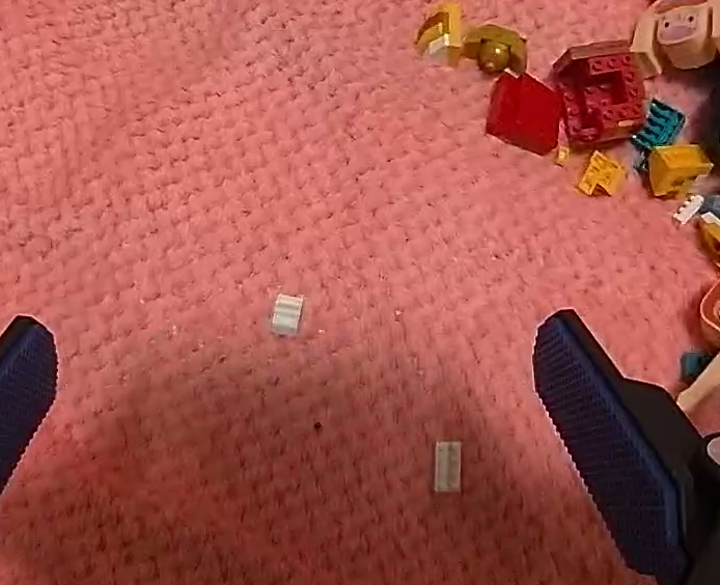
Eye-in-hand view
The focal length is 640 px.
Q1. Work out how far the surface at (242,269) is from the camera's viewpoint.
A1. 202 mm

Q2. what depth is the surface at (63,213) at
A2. 199 mm

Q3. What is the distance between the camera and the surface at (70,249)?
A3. 197 mm

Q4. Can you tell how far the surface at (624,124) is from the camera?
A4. 208 mm

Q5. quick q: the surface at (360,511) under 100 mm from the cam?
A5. No

